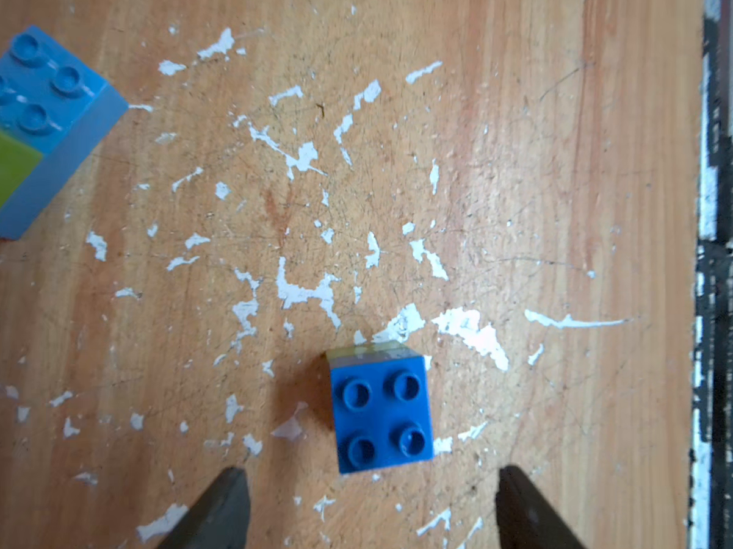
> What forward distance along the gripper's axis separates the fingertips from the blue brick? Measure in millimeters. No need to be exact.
34 millimetres.
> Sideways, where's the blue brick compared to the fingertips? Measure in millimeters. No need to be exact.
Right 3 millimetres.
